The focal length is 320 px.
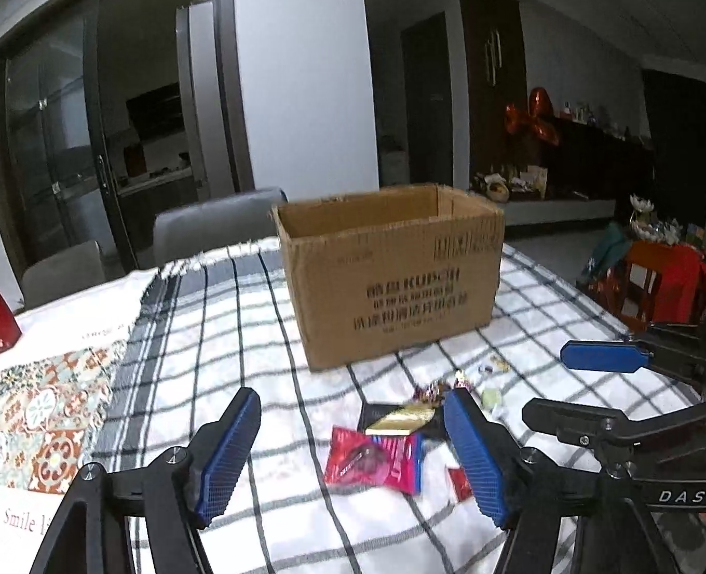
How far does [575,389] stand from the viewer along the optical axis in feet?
0.885

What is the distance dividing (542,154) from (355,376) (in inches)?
116.05

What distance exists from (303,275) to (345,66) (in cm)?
136.6

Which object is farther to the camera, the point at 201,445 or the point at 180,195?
the point at 180,195

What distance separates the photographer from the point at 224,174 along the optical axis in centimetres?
140.3

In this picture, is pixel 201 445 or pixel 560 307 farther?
pixel 560 307

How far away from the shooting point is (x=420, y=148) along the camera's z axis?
3192 mm

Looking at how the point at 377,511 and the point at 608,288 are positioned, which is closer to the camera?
the point at 377,511

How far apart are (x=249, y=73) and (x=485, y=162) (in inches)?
79.72

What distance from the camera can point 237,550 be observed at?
165 mm

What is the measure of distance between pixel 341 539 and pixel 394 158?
3678 mm

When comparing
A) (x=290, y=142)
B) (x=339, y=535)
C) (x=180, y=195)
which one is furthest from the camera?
(x=180, y=195)

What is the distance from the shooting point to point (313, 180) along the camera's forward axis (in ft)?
4.689

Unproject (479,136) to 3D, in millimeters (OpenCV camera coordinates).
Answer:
(1038, -1258, 2294)

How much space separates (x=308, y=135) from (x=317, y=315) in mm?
1262

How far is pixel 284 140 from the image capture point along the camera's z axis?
1305 mm

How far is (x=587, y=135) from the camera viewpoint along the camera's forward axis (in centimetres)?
233.3

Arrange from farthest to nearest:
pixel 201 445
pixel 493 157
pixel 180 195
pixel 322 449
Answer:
1. pixel 180 195
2. pixel 493 157
3. pixel 322 449
4. pixel 201 445

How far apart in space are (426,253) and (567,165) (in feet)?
10.371

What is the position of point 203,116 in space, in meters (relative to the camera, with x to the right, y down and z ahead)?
(-0.726, -0.851, 1.288)

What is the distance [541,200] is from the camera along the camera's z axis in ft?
7.469

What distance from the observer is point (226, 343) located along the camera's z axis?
39.3cm

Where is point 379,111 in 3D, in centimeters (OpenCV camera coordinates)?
(31.4, -212.5, 344.9)
